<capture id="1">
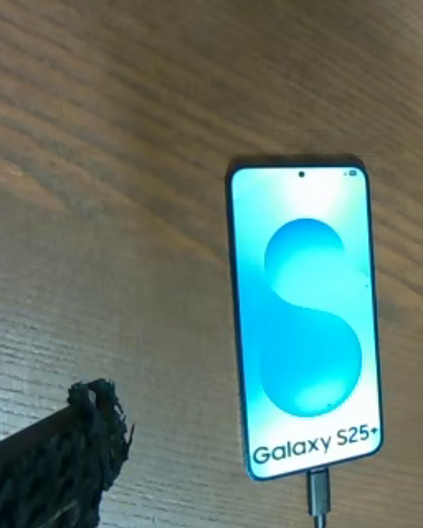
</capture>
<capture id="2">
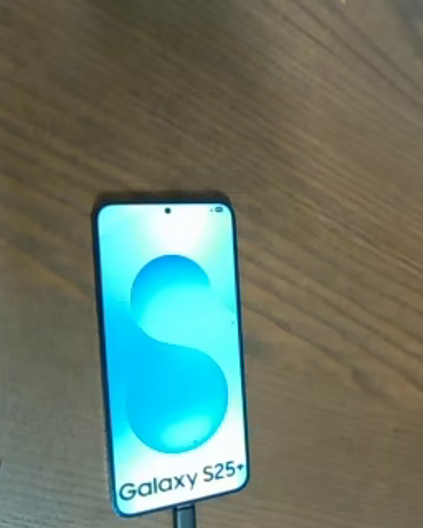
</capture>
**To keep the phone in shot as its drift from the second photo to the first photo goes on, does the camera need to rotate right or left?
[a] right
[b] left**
a

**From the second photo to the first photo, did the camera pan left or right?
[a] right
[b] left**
b

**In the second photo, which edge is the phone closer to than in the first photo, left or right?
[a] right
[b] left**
b

